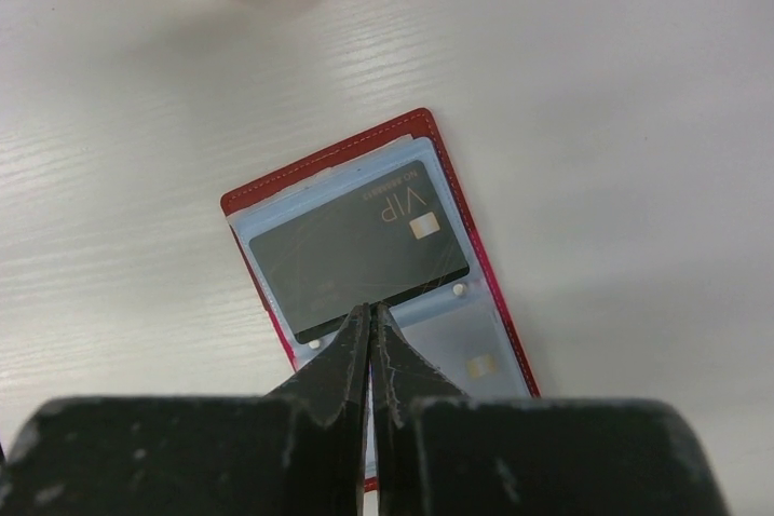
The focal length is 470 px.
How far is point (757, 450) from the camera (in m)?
0.208
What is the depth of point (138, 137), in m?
0.221
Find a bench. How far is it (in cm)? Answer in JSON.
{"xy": [135, 108], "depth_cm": 21.9}
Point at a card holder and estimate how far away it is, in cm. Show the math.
Position in the image: (340, 178)
Endpoints: (277, 331), (484, 249)
Span in pixels = √((484 - 277)² + (331 - 249)²) = 223 px
True span ≈ 10.3 cm
Depth = focal length × true span / span in pixels = 470 × 10.3 / 223 = 21.7 cm
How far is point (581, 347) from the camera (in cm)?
21.1
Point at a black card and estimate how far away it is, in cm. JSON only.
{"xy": [355, 259], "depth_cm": 20.8}
